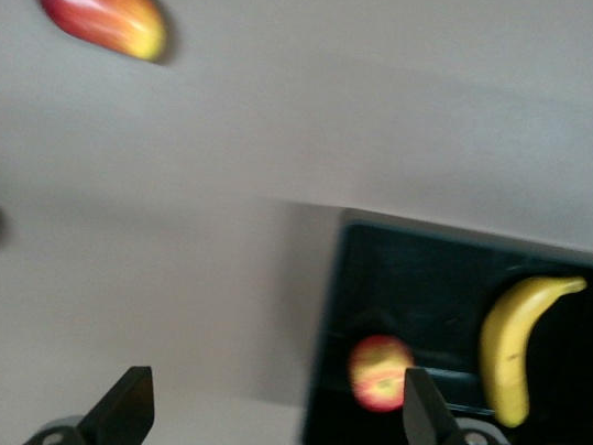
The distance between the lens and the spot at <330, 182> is 45.8 centimeters.
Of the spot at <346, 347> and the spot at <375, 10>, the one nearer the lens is the spot at <375, 10>.
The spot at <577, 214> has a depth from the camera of 45.7 centimeters.
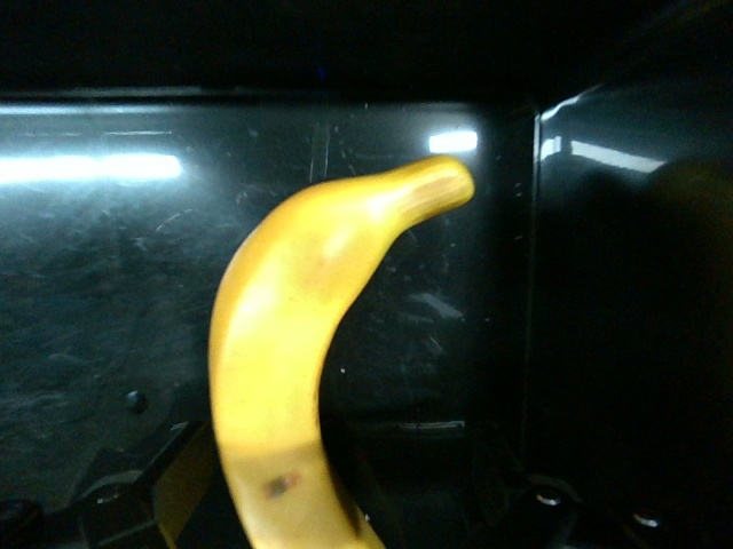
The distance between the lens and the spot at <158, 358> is 16.0 centimeters.
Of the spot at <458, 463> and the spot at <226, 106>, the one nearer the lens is the spot at <226, 106>.
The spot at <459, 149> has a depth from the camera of 15.2 centimeters.
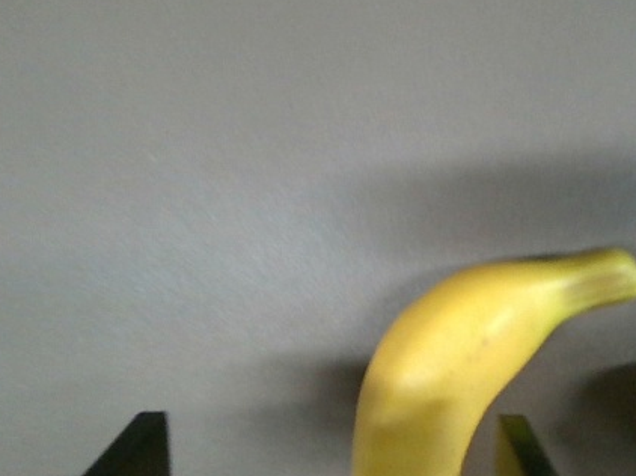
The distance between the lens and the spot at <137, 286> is 22.3 centimeters.
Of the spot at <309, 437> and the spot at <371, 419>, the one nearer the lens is the spot at <371, 419>.
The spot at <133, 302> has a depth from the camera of 22.4 centimeters.
